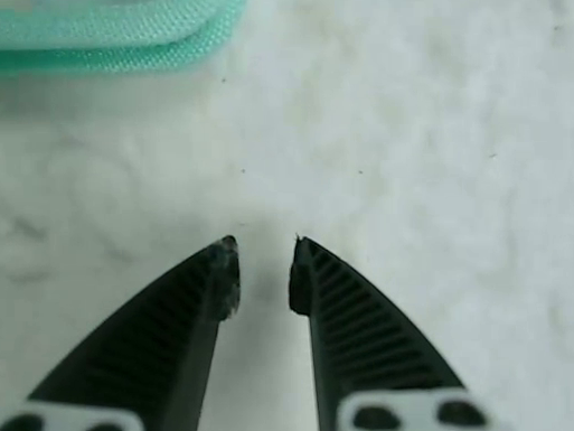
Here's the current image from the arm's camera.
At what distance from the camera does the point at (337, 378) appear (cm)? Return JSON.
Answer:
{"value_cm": 9.6}
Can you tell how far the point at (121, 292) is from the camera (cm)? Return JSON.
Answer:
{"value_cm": 16.1}
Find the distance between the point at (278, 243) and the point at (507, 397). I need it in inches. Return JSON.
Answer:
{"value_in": 3.5}
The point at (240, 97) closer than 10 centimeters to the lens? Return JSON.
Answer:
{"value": false}
